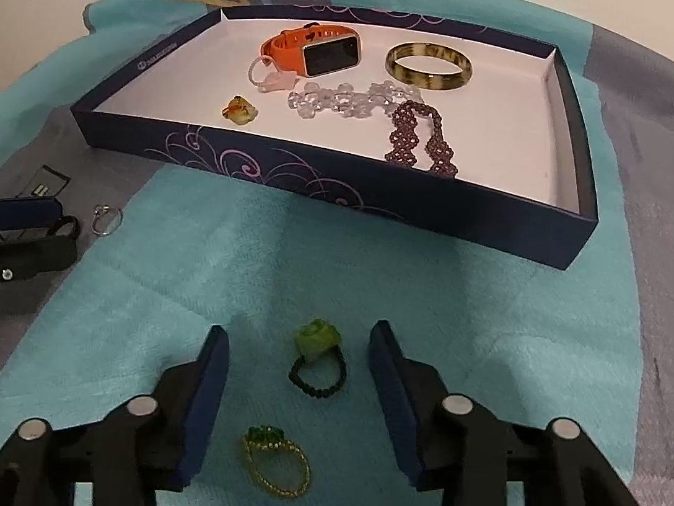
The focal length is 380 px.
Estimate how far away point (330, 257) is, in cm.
15.2
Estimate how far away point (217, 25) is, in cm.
31.3
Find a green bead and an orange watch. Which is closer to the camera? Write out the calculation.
Green bead: at (319, 336), depth ≈ 12.3 cm
Orange watch: at (313, 50), depth ≈ 23.1 cm
Comparison: 12.3 < 23.1
Closer to the camera: green bead
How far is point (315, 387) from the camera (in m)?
0.118
